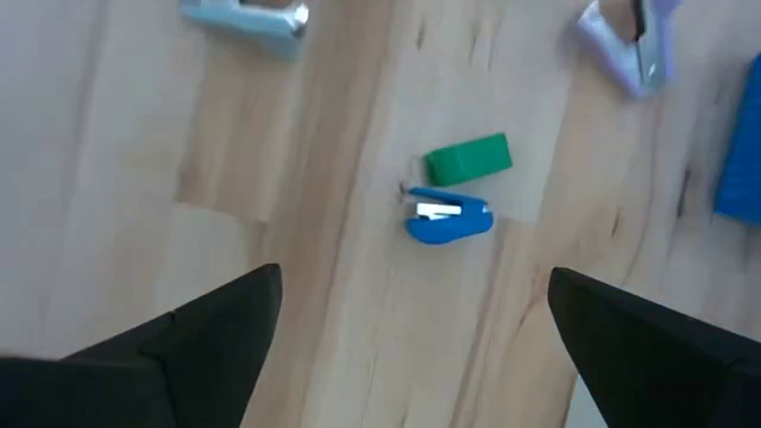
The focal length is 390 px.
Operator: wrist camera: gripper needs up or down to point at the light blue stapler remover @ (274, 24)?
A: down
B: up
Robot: B: up
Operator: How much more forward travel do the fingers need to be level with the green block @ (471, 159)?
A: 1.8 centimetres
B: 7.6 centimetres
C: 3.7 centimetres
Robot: B: 7.6 centimetres
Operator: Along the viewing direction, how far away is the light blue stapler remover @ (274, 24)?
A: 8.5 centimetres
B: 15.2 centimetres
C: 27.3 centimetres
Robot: B: 15.2 centimetres
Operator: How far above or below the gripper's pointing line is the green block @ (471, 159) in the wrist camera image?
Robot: Up by 1.9 centimetres
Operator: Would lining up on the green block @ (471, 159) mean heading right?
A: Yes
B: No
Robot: A: Yes
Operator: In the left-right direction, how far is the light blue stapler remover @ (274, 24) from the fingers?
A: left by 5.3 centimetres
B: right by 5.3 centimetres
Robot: A: left by 5.3 centimetres
